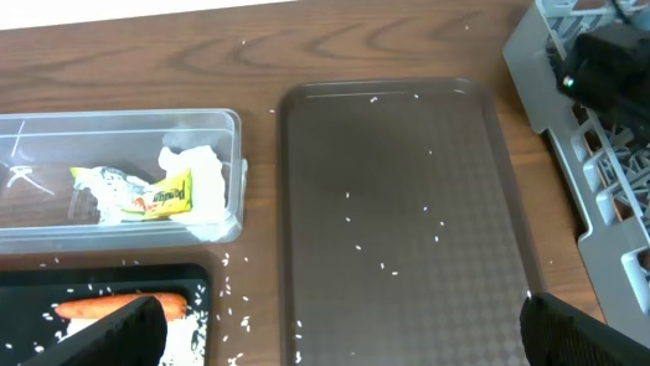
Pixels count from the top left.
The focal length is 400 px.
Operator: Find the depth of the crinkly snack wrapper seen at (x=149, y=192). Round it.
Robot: Around 48 cm
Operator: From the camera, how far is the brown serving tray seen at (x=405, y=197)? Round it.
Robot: Around 50 cm
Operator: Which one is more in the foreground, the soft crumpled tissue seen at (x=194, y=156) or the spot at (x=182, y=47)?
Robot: The soft crumpled tissue seen at (x=194, y=156)
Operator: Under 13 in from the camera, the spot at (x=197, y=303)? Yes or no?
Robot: No
